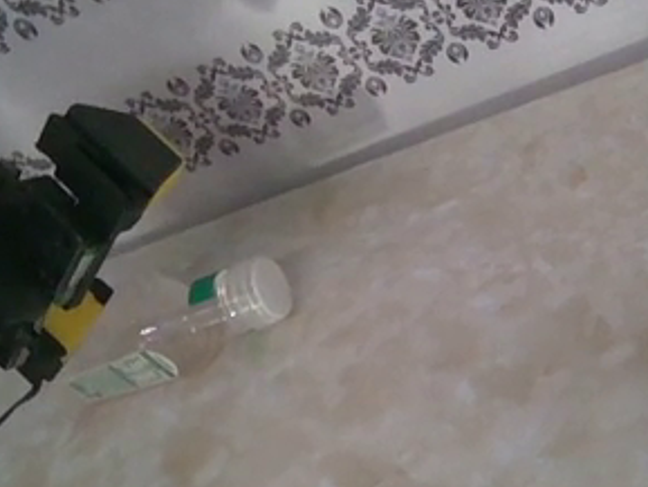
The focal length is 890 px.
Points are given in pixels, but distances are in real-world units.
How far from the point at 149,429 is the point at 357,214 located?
0.188m

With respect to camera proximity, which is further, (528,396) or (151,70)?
(151,70)

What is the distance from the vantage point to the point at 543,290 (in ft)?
1.485

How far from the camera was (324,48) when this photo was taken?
0.580 m

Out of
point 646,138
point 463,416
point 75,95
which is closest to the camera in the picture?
point 463,416

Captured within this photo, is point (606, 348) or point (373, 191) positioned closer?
point (606, 348)

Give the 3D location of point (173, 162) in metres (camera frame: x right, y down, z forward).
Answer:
(-0.074, -0.040, 0.464)

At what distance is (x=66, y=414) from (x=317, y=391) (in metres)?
0.211

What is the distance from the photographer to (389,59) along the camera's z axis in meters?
0.578

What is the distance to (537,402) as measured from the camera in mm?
409

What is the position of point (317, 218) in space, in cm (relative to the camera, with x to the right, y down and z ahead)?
(-0.3, -1.6, 60.8)

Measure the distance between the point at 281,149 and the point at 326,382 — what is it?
0.673 feet

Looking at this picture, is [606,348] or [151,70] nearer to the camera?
[606,348]

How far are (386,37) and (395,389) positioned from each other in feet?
0.759

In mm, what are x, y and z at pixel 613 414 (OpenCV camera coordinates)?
(130, 77, 381)

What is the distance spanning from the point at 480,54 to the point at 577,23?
64 mm

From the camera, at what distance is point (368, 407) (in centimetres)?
46.8

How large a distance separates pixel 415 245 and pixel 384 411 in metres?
0.116

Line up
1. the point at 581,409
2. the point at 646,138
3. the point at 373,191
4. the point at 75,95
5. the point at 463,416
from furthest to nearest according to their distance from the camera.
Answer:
the point at 75,95 > the point at 373,191 > the point at 646,138 > the point at 463,416 > the point at 581,409

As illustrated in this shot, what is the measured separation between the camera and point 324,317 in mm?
538

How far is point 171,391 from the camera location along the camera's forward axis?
0.572 m

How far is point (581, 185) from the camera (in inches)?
19.21

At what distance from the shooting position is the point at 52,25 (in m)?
0.597
